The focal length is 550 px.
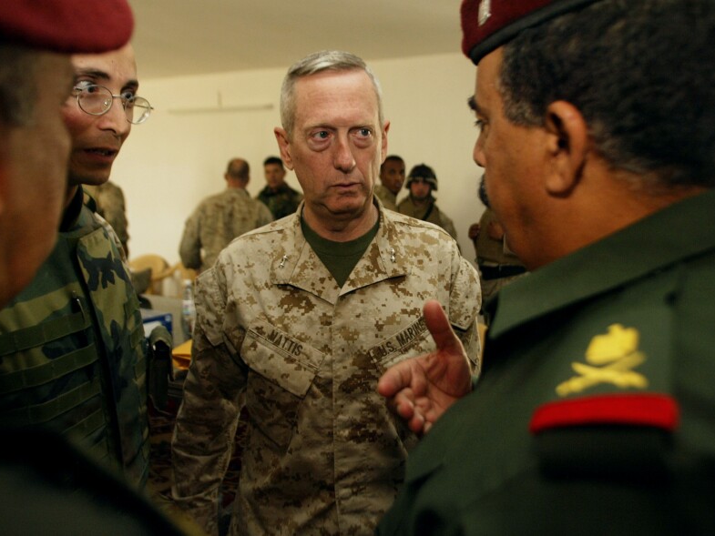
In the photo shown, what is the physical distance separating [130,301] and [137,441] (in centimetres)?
38

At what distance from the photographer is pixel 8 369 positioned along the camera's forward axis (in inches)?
44.5

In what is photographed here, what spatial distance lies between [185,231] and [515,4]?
504cm

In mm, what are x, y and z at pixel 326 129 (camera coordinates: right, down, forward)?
(-83, -371, 1467)

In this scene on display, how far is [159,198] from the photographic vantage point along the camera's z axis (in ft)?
28.0

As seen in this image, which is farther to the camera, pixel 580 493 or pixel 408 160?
pixel 408 160

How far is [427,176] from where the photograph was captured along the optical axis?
5741 mm

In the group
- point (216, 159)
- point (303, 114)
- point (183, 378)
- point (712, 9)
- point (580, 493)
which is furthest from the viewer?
point (216, 159)

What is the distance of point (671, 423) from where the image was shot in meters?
0.44

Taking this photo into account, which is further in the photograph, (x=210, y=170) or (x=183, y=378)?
(x=210, y=170)

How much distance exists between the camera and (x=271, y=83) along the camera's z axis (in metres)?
7.43

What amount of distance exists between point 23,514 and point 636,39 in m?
0.76

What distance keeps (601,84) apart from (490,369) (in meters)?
0.41

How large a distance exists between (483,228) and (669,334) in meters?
4.87

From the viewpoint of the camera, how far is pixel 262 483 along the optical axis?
53.4 inches

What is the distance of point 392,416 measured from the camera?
139cm

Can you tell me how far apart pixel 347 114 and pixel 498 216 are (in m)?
0.74

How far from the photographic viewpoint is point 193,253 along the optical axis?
17.6ft

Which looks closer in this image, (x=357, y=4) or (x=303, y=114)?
(x=303, y=114)

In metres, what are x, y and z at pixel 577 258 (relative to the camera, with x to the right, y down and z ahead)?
(0.27, -0.01, 0.67)

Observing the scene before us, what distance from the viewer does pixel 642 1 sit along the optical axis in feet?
2.02

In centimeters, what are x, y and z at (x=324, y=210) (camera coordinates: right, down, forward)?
(-9, -15, 147)

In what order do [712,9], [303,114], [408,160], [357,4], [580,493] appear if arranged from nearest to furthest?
[580,493]
[712,9]
[303,114]
[357,4]
[408,160]
